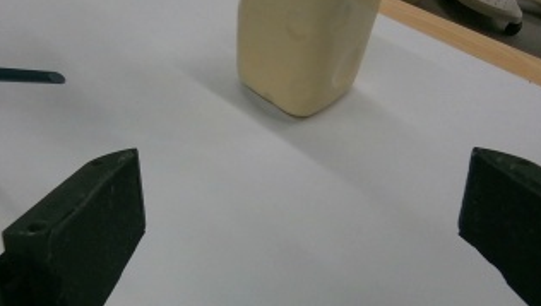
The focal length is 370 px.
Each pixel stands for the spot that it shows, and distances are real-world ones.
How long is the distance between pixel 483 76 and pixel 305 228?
0.249 metres

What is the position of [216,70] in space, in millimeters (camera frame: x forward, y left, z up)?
(324, 47, 72)

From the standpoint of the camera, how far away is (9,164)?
24.0 centimetres

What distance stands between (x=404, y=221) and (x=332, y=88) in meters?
0.107

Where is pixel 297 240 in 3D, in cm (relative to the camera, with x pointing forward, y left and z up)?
(22.3, -1.6, -5.2)

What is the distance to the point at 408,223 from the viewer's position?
0.237 m

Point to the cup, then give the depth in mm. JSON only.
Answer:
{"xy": [309, 21], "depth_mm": 222}

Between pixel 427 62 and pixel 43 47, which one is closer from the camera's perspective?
pixel 43 47

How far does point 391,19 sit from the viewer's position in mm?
409

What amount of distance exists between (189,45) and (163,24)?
1.72 inches

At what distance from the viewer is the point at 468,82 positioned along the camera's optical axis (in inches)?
13.46

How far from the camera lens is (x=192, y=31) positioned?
0.361 meters

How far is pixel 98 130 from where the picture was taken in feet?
0.875

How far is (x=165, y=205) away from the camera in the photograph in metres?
0.231

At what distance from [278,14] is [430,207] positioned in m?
0.160

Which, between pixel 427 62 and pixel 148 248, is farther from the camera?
pixel 427 62

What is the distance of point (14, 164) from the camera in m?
0.241
